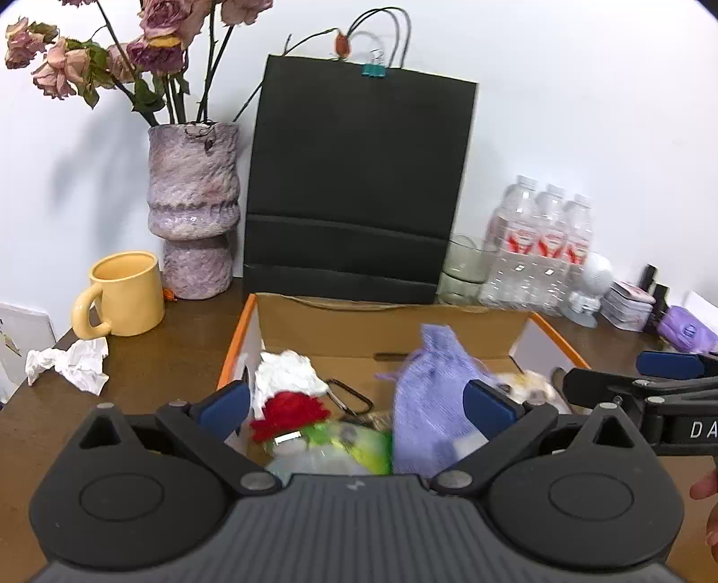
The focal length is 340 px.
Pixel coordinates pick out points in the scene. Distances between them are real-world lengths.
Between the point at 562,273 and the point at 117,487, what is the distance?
0.626m

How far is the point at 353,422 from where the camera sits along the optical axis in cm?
27.9

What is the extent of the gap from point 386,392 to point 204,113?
0.375 m

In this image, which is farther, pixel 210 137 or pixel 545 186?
pixel 545 186

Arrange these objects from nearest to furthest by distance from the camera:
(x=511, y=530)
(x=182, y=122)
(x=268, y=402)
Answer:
(x=511, y=530) → (x=268, y=402) → (x=182, y=122)

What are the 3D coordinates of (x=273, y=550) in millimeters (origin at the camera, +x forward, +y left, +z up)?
(40, 13, -38)

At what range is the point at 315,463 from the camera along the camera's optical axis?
0.172m

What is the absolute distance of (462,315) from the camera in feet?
1.189

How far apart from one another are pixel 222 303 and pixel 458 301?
35.1 centimetres

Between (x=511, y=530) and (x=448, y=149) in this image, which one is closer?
(x=511, y=530)

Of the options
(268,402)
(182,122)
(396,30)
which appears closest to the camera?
(268,402)

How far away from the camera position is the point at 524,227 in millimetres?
467

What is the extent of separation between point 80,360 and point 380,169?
0.401 meters

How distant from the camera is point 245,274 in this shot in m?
0.411

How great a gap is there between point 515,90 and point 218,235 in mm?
503

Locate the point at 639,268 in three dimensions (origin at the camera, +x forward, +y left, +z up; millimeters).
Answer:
(568, -651, 75)

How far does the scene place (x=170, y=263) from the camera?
41.2 cm

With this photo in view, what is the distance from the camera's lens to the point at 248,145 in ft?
1.408

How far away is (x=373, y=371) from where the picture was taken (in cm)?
35.5

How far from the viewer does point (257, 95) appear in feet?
1.316

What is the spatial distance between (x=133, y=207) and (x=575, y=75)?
80.6 centimetres

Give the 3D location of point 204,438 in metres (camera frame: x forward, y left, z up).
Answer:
(0.073, 0.038, -0.034)

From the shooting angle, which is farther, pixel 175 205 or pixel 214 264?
pixel 214 264
